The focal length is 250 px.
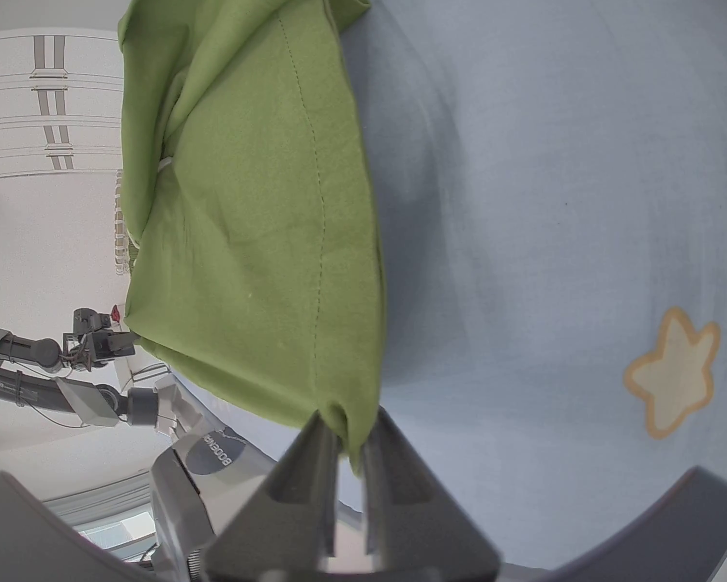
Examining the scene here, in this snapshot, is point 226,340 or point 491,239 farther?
point 226,340

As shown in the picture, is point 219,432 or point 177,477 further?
point 219,432

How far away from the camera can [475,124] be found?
0.217ft

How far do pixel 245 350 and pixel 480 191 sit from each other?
0.463 ft

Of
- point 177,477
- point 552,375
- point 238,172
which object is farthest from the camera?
point 177,477

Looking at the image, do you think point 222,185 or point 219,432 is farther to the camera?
point 219,432

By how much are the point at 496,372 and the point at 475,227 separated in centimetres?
4.8

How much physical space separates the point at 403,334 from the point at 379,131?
78mm

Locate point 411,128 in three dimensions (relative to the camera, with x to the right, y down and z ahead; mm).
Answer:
(18, -57, 79)

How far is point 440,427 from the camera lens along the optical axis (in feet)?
0.312

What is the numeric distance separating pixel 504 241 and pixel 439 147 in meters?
0.037

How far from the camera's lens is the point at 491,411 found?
8.2cm

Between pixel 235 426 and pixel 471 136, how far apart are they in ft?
1.044

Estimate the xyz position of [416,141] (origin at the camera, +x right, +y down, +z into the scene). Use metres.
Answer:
(0.019, -0.052, 0.079)

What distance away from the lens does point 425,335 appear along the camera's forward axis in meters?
0.089

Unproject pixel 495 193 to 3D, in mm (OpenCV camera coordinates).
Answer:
(40, -28, 67)

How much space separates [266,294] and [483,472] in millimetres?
129

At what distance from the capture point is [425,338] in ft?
0.294

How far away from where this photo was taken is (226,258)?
0.141 m

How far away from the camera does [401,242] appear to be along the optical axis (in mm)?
90

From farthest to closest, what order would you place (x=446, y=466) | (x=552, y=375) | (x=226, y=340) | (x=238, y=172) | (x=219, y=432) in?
(x=219, y=432) > (x=226, y=340) > (x=238, y=172) > (x=446, y=466) > (x=552, y=375)

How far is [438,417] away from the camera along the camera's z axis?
9.5 centimetres

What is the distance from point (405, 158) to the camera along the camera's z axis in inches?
3.23
